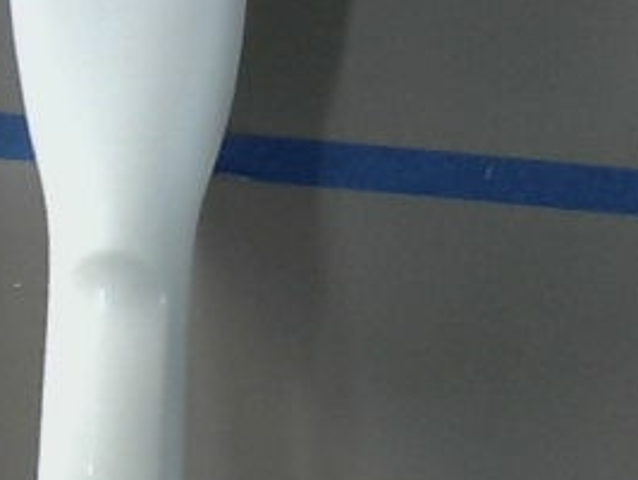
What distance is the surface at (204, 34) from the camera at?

roughly 17.7 cm

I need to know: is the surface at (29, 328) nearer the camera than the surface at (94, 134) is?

no

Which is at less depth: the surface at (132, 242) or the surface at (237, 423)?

the surface at (132, 242)

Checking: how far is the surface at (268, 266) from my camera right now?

roughly 24.0 cm

